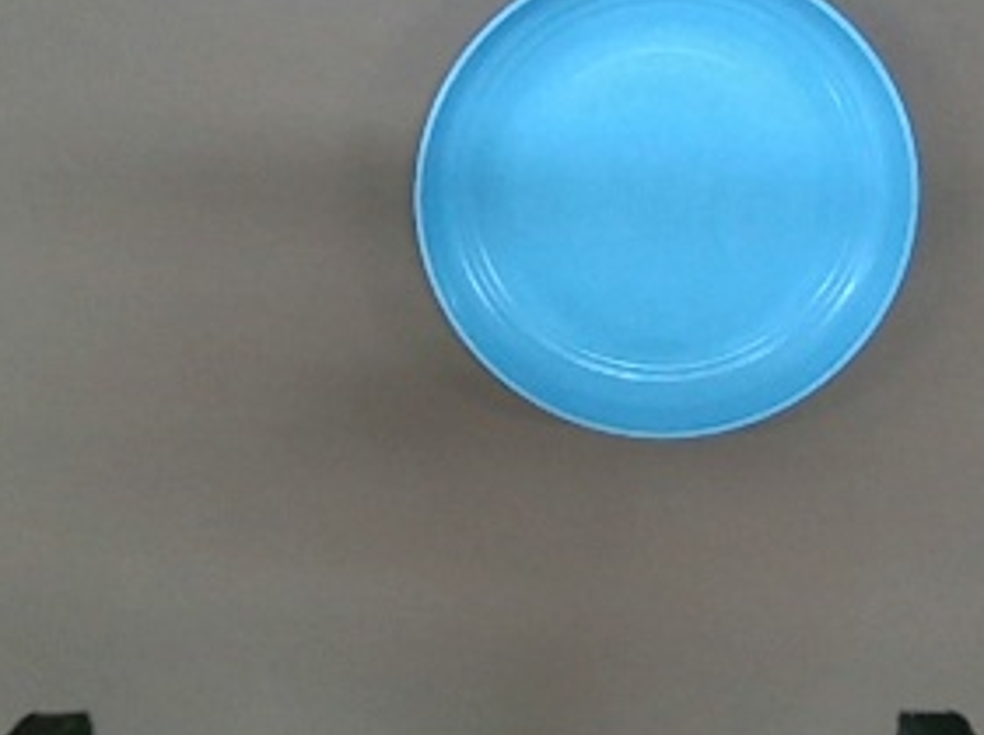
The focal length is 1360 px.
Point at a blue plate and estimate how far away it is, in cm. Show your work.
Pixel: (663, 152)
Endpoints: (418, 194), (915, 194)
Size in pixels = 915 - 418 = 497 px
True size ≈ 19.5 cm
Depth = focal length · true size / size in pixels = 1360 · 19.5 / 497 = 53.4 cm
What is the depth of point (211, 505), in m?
0.591
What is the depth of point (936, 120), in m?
0.548
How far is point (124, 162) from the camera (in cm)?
55.0
